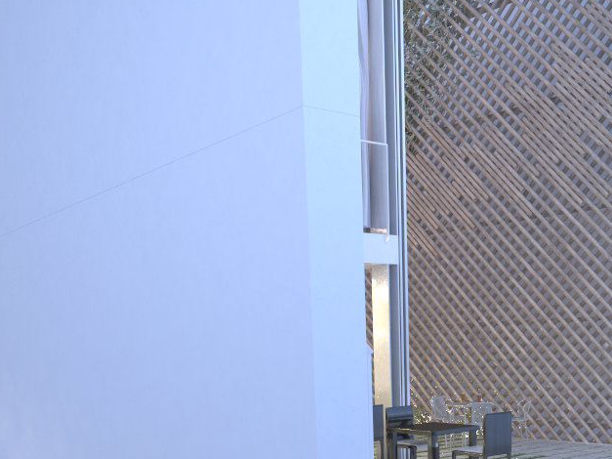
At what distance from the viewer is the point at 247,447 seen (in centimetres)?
250

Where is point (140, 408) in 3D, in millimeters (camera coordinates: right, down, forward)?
(-657, 682, 3150)

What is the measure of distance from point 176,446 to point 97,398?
0.75 meters

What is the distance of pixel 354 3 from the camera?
2.46m

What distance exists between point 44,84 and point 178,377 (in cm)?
162

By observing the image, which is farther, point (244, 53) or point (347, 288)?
point (244, 53)

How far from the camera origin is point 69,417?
378cm

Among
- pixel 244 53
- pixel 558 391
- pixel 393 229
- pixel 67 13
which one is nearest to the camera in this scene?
pixel 244 53

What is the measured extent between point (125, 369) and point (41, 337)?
3.25 ft

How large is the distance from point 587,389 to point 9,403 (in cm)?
397

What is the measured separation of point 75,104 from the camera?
362cm

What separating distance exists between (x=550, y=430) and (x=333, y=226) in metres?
4.29

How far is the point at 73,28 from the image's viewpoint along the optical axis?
3614 mm

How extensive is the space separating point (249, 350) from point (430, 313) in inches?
185

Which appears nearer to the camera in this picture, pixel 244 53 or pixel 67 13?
pixel 244 53

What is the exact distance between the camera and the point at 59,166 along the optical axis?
3794 mm

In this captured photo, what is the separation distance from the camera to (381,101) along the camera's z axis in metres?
5.07

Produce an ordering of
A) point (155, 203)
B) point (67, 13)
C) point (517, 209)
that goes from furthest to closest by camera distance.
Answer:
point (517, 209)
point (67, 13)
point (155, 203)

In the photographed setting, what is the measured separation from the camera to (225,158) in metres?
2.64

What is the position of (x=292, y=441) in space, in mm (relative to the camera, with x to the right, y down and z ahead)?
(-45, 597, 2294)

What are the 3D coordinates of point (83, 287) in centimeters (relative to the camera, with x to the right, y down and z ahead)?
(-95, 25, 360)

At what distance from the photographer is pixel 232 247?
2.59 m

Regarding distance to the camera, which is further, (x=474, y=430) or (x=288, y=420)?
(x=474, y=430)
